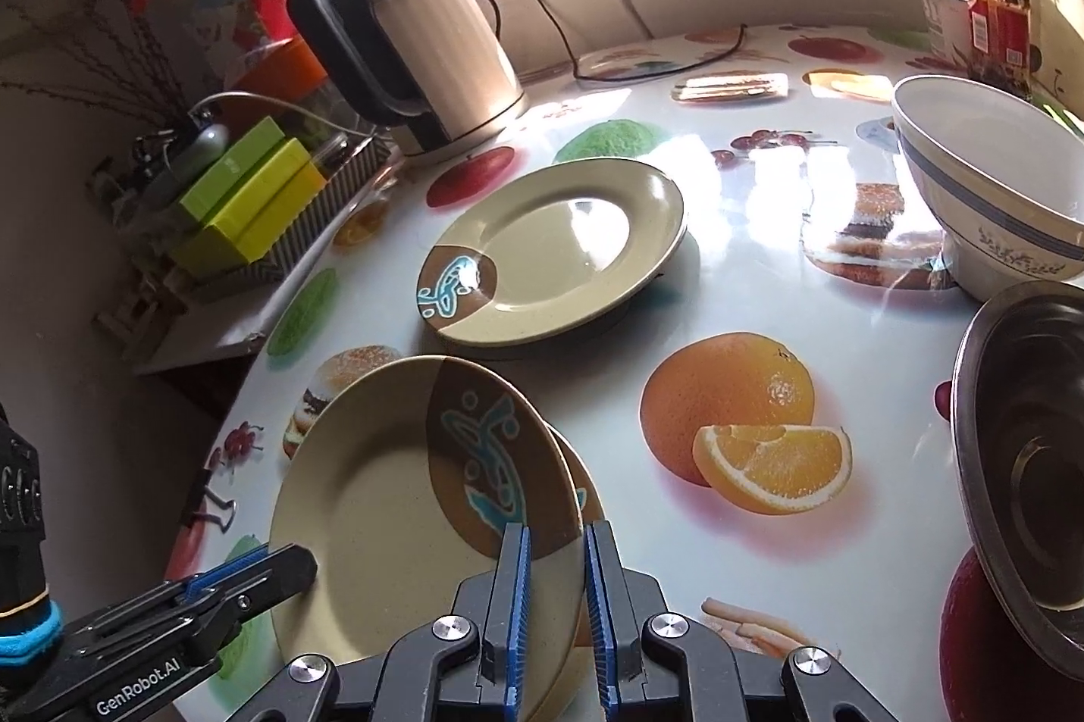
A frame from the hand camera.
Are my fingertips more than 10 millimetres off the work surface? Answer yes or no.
Yes
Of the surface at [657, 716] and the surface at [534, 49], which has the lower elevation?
The surface at [534, 49]
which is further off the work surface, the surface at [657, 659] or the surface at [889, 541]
The surface at [657, 659]
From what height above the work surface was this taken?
About 147 millimetres
